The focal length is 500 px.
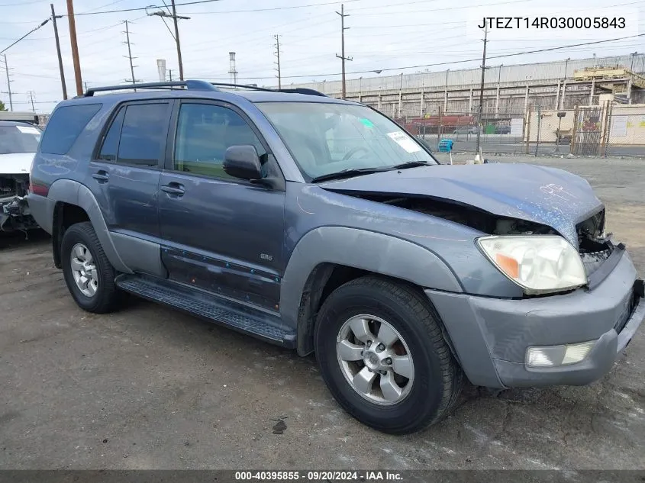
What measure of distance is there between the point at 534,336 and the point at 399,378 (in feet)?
2.54

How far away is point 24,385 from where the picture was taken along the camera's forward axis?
131 inches

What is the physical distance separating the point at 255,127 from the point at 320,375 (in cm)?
165

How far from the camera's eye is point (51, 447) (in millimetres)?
2676

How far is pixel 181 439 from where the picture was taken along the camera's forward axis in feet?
8.95

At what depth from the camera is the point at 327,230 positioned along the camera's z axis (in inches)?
108

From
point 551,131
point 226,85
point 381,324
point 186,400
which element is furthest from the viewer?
point 551,131

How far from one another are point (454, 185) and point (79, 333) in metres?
3.31

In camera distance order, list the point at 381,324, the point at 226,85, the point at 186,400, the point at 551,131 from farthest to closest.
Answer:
1. the point at 551,131
2. the point at 226,85
3. the point at 186,400
4. the point at 381,324

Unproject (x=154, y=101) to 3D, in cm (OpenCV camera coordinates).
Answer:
(-130, -109, 390)

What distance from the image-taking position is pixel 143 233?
12.8 ft

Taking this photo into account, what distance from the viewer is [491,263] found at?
2.27 metres

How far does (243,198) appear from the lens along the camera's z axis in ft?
10.4

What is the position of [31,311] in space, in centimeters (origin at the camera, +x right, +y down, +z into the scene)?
(-272, 66, 470)

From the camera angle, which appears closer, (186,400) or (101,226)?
(186,400)

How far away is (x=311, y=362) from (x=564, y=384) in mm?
1777

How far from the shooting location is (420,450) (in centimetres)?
261

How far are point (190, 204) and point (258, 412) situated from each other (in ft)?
4.80

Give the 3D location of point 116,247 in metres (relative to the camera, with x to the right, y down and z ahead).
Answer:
(-1.69, 0.05, 4.13)

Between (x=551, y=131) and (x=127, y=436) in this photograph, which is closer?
(x=127, y=436)

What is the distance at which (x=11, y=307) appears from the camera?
15.8 feet

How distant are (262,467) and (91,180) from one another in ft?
9.59

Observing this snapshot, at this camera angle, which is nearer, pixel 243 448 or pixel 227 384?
pixel 243 448
